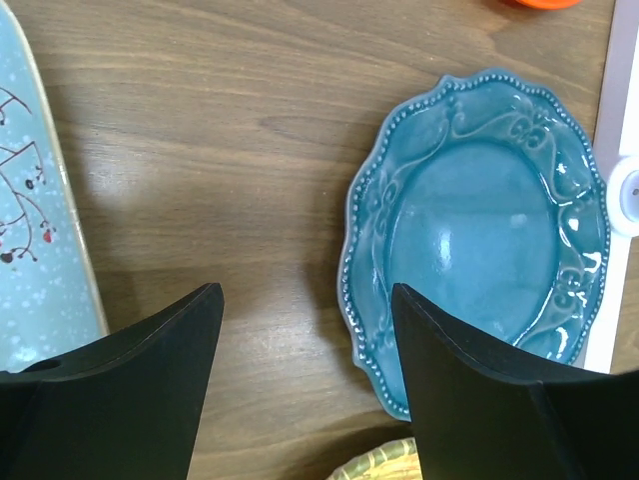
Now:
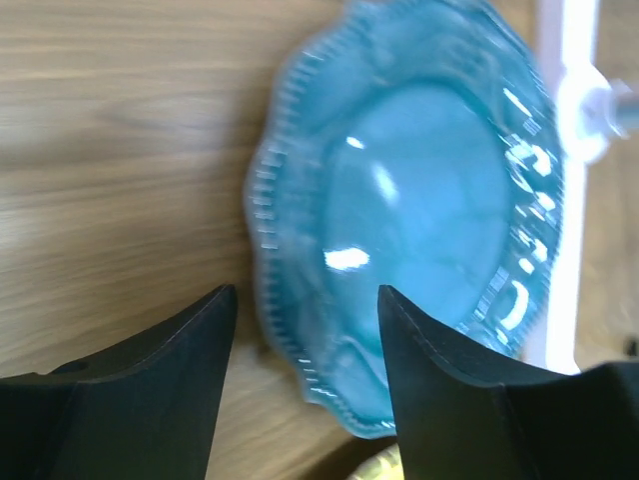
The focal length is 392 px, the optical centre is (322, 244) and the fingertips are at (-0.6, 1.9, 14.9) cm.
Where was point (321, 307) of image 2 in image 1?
[380, 294]
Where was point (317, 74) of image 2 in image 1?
[410, 121]
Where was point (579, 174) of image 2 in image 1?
[625, 247]
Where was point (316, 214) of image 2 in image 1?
[388, 224]
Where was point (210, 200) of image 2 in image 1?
[316, 195]
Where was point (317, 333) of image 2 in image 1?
[373, 313]
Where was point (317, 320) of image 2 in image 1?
[375, 303]
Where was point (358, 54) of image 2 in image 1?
[443, 112]
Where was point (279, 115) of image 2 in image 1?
[378, 144]
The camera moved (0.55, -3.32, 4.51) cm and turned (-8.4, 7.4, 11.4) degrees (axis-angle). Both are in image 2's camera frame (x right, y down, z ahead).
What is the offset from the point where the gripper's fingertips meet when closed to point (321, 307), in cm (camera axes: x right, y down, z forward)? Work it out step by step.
Match in image 1: (380, 294)
Lens distortion: small
Corrected for the turn = (380, 294) rotated by (8.4, -7.4, -11.4) degrees = (332, 229)
Parallax in y = 229 - 307 = -78 px
Pixels from centre = 229 - 244 = -15 px
Depth = (focal length × move down - pixels from centre × move ahead) / parallax = (392 × (-3.32) - (-15) × 4.51) / (-78) = (-1301.44 - (-67.65)) / (-78) = -1233.79 / (-78) = 15.8 cm
Right of the camera = (x - centre x) × depth / focal length = (321 - 322) × 15.8 / 392 = 0.0 cm
Down from the camera = (y - centre y) × depth / focal length = (307 - 244) × 15.8 / 392 = 2.5 cm
Offset = (right, down, depth) - fingertips = (0.0, 2.5, 15.8) - (-0.6, 1.9, 14.9) = (0.6, 0.6, 0.9) cm
If I closed now, would that point be between the fingertips? maybe
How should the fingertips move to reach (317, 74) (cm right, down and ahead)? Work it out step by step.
Match in image 1: (410, 121)
Lens distortion: small
Corrected for the turn = (410, 121) rotated by (8.4, -7.4, -11.4) degrees = (329, 46)
Parallax in y = 46 - 74 = -28 px
Pixels from centre = 46 - 244 = -198 px
Depth = (focal length × move down - pixels from centre × move ahead) / parallax = (392 × (-3.32) - (-198) × 4.51) / (-28) = (-1301.44 - (-892.98)) / (-28) = -408.46 / (-28) = 14.6 cm
Right of the camera = (x - centre x) × depth / focal length = (317 - 322) × 14.6 / 392 = -0.2 cm
Down from the camera = (y - centre y) × depth / focal length = (74 - 244) × 14.6 / 392 = -6.3 cm
Offset = (right, down, depth) - fingertips = (-0.2, -6.3, 14.6) - (-0.6, 1.9, 14.9) = (0.4, -8.2, -0.3) cm
If I closed now, would that point be between the fingertips? no
